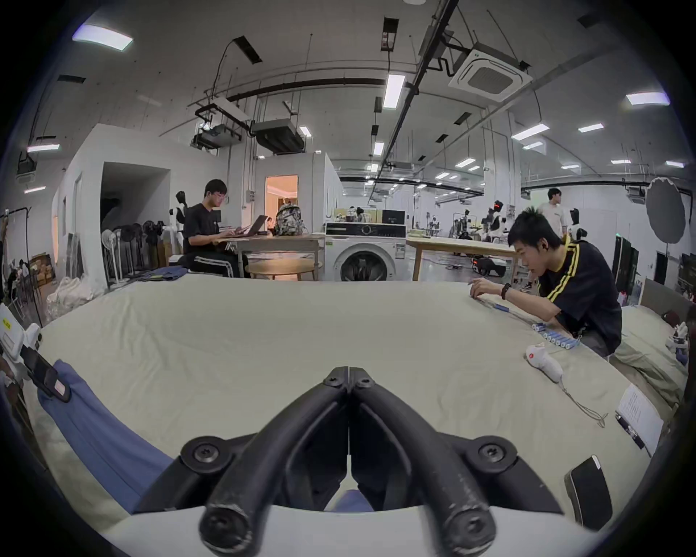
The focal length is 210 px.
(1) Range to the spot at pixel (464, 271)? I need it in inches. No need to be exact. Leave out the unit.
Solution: 164
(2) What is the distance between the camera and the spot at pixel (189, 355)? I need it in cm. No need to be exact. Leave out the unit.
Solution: 37
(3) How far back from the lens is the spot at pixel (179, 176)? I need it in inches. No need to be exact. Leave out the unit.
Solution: 139
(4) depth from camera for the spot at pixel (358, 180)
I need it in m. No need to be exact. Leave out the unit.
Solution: 7.80
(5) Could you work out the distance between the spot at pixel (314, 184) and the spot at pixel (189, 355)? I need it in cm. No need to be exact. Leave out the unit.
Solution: 642
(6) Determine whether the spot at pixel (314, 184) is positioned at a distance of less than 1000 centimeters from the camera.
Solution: Yep.
